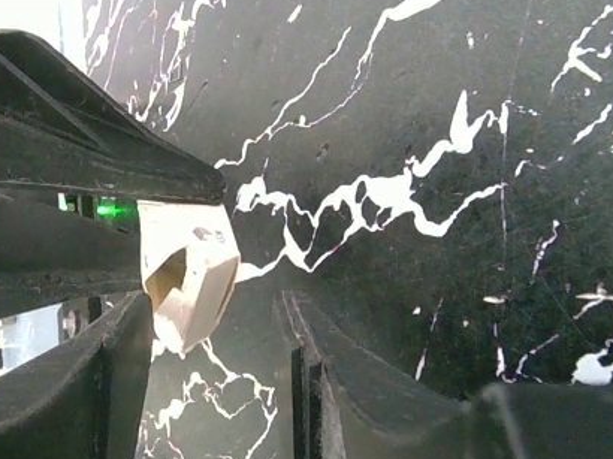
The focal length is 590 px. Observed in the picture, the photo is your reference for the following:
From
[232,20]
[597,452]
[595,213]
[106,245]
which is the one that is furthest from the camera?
[232,20]

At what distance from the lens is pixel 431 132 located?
0.473 ft

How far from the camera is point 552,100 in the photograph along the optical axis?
0.390ft

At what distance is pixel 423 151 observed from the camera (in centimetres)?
14.6

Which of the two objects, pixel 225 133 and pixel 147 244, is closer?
pixel 147 244

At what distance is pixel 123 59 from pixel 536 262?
29.8 cm

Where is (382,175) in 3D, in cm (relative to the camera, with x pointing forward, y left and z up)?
(15.7, -1.9, 1.4)

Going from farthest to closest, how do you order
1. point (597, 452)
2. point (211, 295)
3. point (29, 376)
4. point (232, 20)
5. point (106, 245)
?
point (232, 20) > point (106, 245) > point (211, 295) > point (29, 376) > point (597, 452)

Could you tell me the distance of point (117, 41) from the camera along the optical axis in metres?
0.359

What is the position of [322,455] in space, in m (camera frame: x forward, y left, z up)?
(0.087, -0.002, -0.033)

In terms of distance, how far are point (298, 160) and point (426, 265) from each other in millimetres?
64

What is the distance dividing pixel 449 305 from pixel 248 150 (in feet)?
0.346

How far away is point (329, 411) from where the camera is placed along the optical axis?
80 mm

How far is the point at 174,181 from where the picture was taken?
162mm

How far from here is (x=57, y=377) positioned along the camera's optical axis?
0.083 meters

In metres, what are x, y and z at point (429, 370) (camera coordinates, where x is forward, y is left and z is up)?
(0.140, -0.028, -0.033)

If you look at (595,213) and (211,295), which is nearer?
(595,213)

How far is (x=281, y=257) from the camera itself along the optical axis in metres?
0.194

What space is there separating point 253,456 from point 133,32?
0.813 ft

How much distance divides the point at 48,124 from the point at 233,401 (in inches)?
4.82

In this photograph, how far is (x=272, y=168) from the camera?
0.659 ft

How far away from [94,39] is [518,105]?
35.7 centimetres

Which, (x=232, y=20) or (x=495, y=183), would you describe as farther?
(x=232, y=20)
